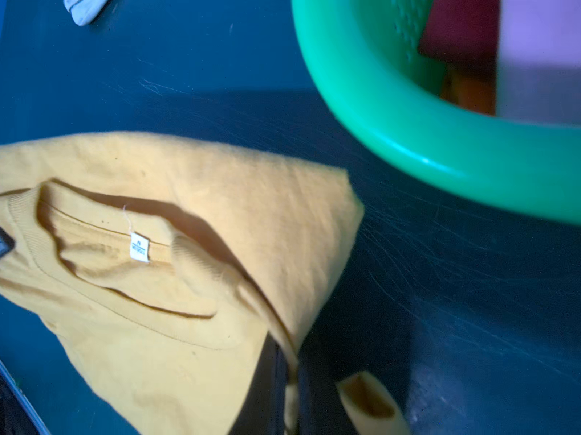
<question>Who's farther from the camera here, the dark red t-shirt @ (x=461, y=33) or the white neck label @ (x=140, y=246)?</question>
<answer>white neck label</answer>
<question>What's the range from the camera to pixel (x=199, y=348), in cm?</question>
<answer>15.9</answer>
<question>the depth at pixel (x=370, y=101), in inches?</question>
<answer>2.4</answer>
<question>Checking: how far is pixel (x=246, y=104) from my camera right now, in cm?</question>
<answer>18.7</answer>
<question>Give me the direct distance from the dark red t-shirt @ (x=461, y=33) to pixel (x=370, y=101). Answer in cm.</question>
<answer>8.0</answer>
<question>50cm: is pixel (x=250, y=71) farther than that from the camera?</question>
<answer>No</answer>
